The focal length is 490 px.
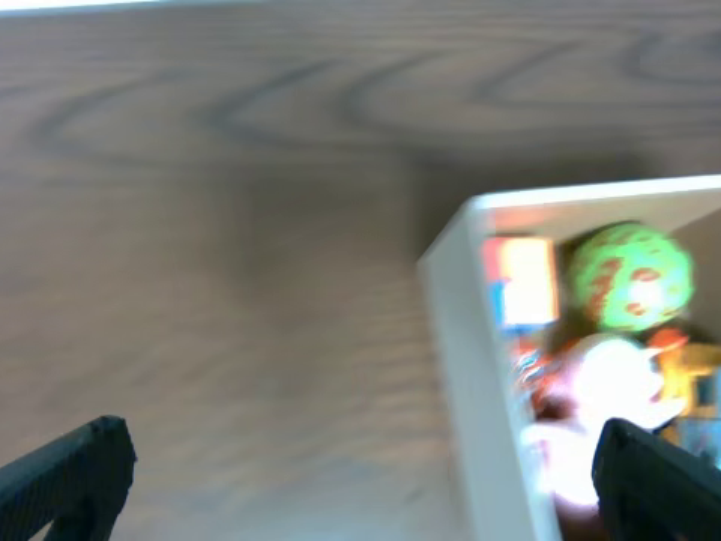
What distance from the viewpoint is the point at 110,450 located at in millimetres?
88

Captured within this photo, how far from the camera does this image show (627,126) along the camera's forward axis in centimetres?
38.3

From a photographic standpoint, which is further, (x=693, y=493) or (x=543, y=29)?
(x=543, y=29)

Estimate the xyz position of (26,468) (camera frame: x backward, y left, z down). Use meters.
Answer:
(-0.069, 0.049, 0.029)

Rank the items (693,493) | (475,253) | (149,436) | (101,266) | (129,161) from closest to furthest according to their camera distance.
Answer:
(693,493) < (475,253) < (149,436) < (101,266) < (129,161)

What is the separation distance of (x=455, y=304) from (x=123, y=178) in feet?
0.75

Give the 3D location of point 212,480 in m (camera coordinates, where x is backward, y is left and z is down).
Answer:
(-0.278, 0.085, 0.121)

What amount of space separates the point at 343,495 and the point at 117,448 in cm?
22.1

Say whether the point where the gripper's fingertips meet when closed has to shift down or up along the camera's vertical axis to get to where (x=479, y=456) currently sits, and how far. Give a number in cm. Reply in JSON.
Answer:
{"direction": "down", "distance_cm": 6.6}

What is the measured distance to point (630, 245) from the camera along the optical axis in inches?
11.14

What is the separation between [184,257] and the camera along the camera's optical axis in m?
0.31

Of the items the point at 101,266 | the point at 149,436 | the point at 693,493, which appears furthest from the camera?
the point at 101,266

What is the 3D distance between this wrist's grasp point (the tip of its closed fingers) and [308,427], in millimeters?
209

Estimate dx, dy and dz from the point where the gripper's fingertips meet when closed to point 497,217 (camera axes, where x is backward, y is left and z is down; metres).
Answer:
(-0.156, -0.073, -0.061)

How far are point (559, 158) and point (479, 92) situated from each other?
0.08 meters

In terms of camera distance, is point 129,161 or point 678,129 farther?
point 678,129

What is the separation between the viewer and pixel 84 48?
341mm

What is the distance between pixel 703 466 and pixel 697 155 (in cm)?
39.8

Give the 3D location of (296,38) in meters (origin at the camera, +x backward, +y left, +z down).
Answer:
(-0.366, 0.048, -0.175)

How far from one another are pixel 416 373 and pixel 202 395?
0.434ft

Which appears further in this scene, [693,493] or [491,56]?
[491,56]

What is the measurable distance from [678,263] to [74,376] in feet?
1.17

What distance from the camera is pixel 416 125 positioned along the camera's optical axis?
0.36m

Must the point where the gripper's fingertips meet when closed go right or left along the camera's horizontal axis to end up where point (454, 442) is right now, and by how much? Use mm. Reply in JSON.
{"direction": "right", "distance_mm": 60}

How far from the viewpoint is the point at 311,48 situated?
36.5 centimetres

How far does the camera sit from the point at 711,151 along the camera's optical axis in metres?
0.39

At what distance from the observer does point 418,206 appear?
341 mm
